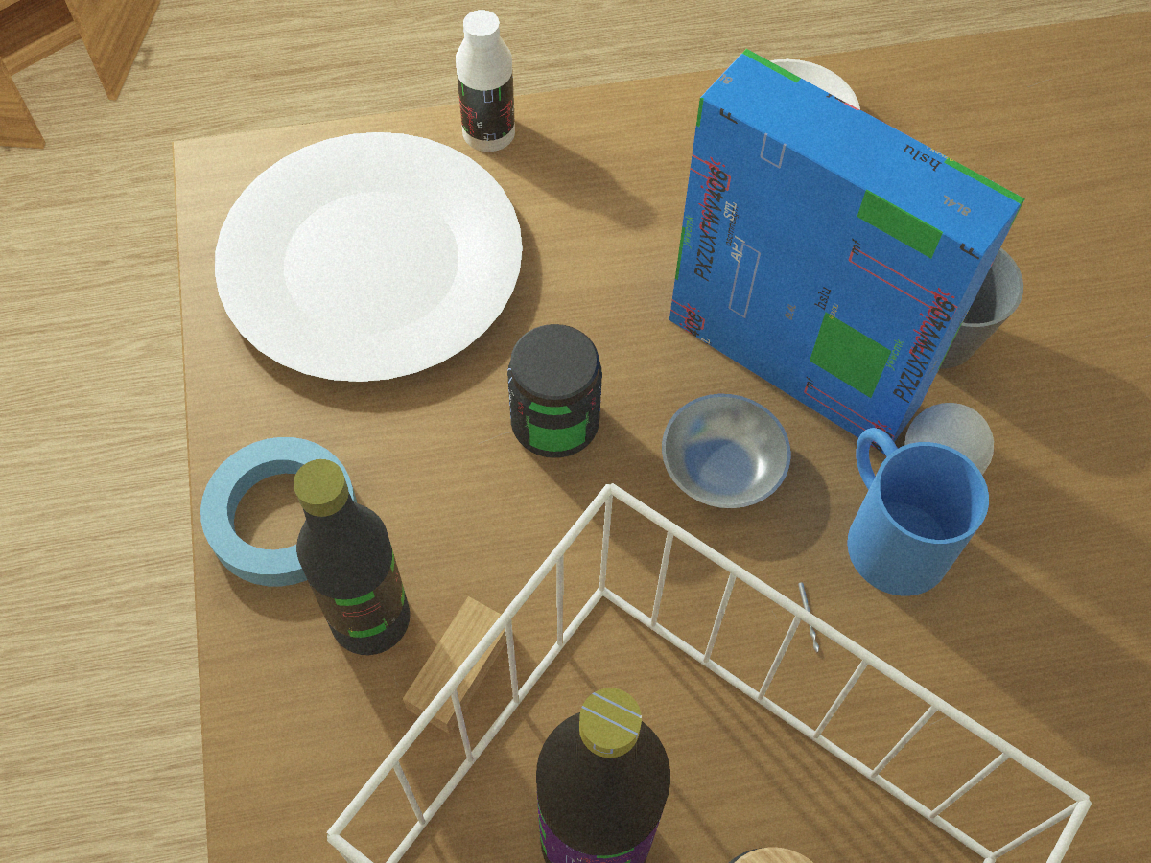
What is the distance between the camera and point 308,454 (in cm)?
99.4

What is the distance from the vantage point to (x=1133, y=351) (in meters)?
1.077

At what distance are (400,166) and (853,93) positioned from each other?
419 millimetres

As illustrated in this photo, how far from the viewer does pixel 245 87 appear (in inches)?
90.89

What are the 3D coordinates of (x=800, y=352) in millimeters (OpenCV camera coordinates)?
(176, -62, 995)

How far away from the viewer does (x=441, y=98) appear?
2.302 meters

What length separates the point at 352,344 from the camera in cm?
106.1

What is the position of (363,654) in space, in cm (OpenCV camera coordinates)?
(-15.7, 16.5, 94.2)

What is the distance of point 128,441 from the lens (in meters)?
1.964

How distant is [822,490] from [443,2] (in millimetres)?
1706

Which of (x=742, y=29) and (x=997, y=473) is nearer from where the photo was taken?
(x=997, y=473)

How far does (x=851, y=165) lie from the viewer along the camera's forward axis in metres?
0.822

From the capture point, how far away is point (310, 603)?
0.962 meters

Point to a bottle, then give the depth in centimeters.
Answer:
(601,783), 66.8 centimeters

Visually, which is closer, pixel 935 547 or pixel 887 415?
pixel 935 547

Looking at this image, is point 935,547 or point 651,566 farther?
point 651,566

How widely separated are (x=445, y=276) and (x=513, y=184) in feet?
0.390

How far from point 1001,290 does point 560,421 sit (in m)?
0.379
